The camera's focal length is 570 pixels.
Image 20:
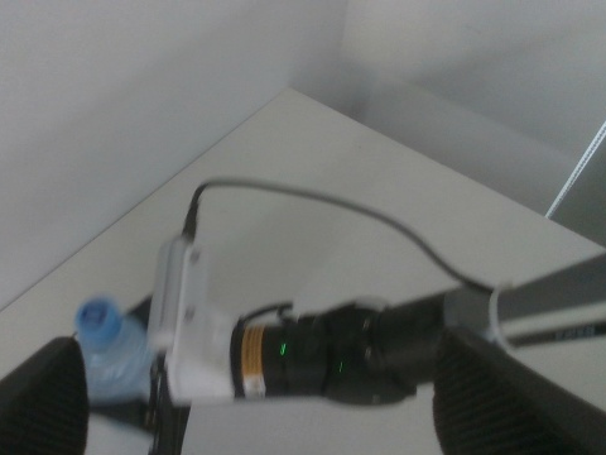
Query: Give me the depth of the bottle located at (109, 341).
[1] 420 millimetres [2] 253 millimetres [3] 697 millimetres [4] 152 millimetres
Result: [1] 420 millimetres
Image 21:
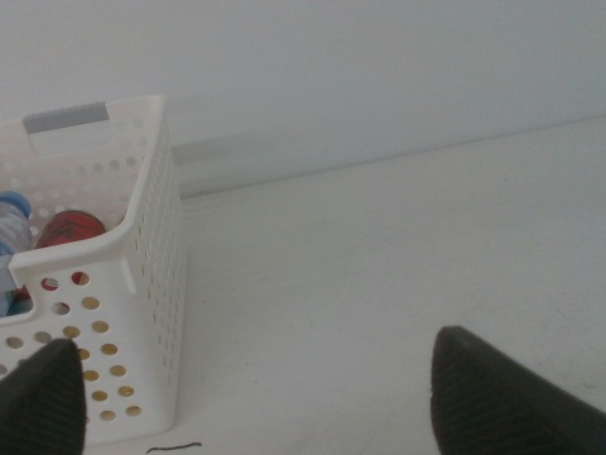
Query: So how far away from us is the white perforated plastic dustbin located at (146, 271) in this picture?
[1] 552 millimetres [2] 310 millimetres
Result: [2] 310 millimetres
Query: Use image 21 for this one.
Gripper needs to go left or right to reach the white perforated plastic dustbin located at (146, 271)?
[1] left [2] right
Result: [1] left
